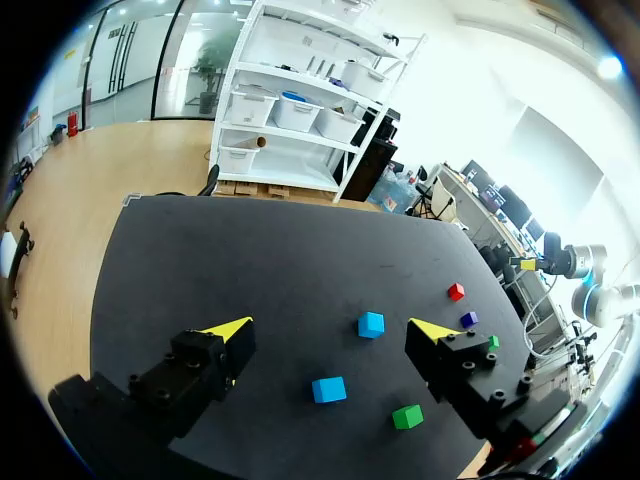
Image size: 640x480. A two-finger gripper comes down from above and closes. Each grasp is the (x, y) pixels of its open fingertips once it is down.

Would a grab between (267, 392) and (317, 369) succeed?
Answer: No

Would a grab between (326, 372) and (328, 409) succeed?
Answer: Yes

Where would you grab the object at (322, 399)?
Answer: [[319, 366], [331, 416]]

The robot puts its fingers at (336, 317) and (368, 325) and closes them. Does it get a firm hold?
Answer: No

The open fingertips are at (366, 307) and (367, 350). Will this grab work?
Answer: Yes

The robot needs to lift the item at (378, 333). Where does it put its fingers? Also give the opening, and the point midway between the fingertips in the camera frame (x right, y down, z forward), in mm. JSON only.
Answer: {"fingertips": [[364, 306], [369, 351]], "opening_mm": 80, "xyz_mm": [60, 132, 312]}

